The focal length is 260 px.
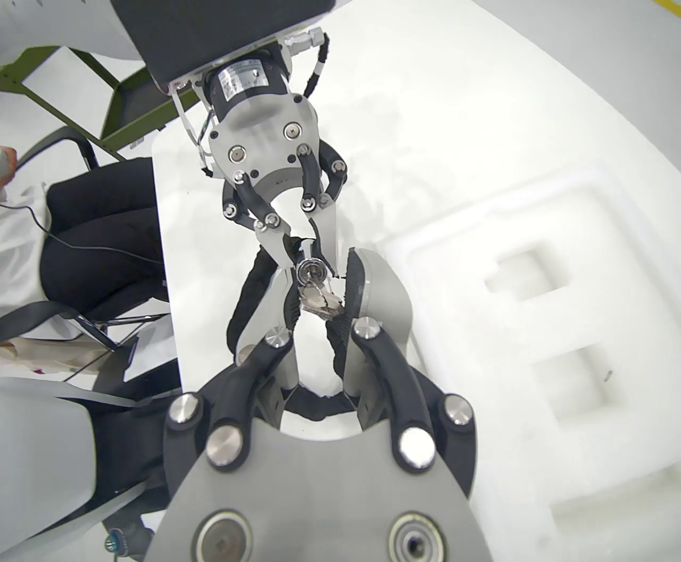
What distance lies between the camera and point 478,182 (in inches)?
10.64

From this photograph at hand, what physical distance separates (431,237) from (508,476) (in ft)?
0.635

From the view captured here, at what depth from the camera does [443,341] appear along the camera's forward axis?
0.687ft

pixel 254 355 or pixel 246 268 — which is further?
pixel 246 268

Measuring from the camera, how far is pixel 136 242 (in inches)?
20.88

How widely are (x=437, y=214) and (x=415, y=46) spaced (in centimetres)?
27.9

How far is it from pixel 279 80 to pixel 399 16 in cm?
37.7

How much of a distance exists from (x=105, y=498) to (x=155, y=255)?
1.465ft

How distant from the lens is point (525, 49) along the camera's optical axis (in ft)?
0.956

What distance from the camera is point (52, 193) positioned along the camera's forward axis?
57.4cm

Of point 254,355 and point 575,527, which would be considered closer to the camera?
point 254,355

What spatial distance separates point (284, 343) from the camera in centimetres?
8.6

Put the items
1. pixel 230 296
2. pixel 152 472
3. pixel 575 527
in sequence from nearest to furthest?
pixel 575 527
pixel 230 296
pixel 152 472

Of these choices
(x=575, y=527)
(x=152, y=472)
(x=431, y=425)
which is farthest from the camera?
(x=152, y=472)

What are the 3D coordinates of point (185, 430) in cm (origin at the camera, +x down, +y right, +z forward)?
(4.0, -3.8, 6.4)

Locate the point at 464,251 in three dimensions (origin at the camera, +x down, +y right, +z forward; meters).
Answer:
(-0.019, 0.118, 0.223)

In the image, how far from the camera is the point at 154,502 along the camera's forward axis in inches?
19.68

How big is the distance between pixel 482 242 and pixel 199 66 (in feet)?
0.753

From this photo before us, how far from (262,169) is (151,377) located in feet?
2.256

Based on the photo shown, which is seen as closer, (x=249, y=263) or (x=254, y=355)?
(x=254, y=355)

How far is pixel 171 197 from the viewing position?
43.7cm

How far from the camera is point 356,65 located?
1.226 ft

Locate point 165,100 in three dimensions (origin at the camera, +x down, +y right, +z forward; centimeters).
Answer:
(-64.4, -61.5, 89.6)
